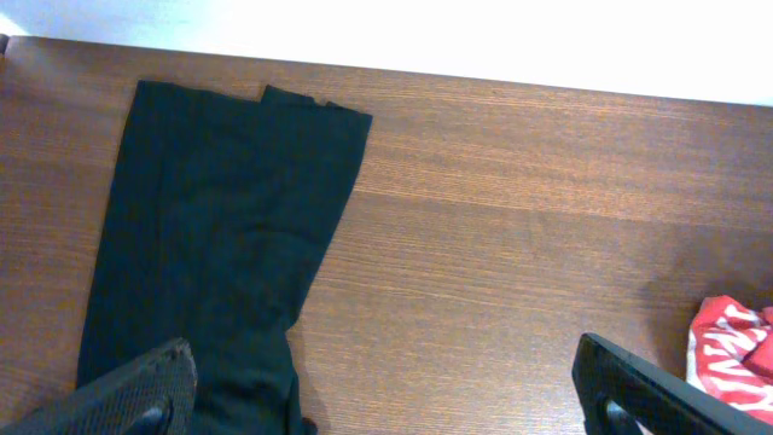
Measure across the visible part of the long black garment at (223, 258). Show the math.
Physical size ≈ 22.5 cm
Edges: (102, 236), (314, 275)
Size in pixels = √((314 - 102)² + (275 - 236)²) = 216 px
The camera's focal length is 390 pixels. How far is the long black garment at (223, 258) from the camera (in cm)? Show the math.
Distance from the camera = focal length · physical size / size in pixels = 390 · 22.5 / 216 = 40.6 cm
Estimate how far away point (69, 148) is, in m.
0.427
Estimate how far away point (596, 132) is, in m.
0.440
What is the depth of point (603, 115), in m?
0.444
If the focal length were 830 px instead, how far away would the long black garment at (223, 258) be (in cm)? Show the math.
Distance from the camera = focal length · physical size / size in pixels = 830 · 22.5 / 216 = 86.5 cm
